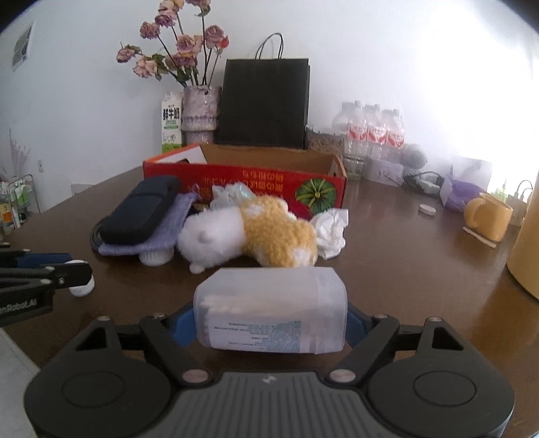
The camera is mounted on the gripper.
In this picture, how far from the camera is the frosted translucent plastic jar at pixel x=271, y=310 (inches)? Reply in plain English.
Answer:
The camera is separated from the frosted translucent plastic jar at pixel x=271, y=310 by 4.4 in.
How long would the frosted translucent plastic jar at pixel x=271, y=310 be if I held it up to a ruler (inches)? Reply in plain English.
Answer:
In the real world, the longest dimension of the frosted translucent plastic jar at pixel x=271, y=310 is about 2.9 in.
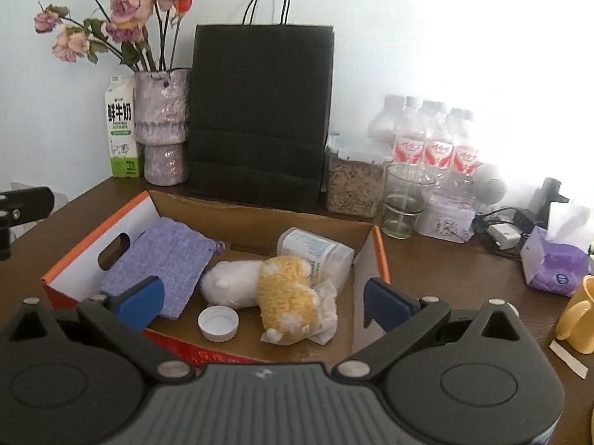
In this picture, how far from the camera is the cardboard box at pixel x=372, y=251 (inches)? Reply in plain English.
Answer:
The camera is separated from the cardboard box at pixel x=372, y=251 by 13.7 in.
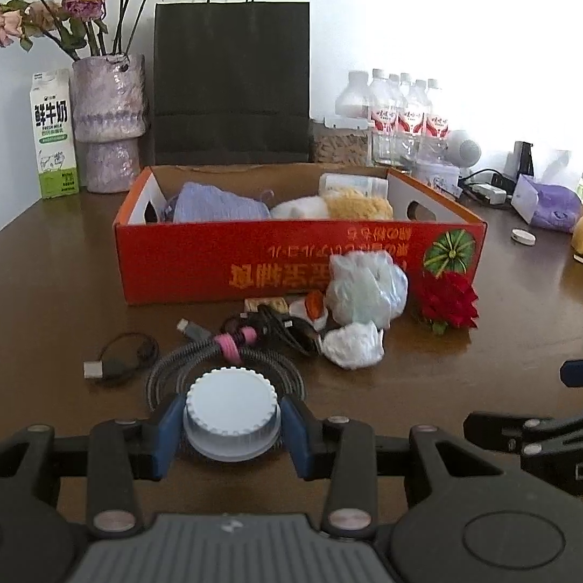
In this picture, how far from the camera is the small white disc at pixel x=524, y=238 (inches)? Reply in plain English.
Answer:
The camera is separated from the small white disc at pixel x=524, y=238 by 18.6 in.
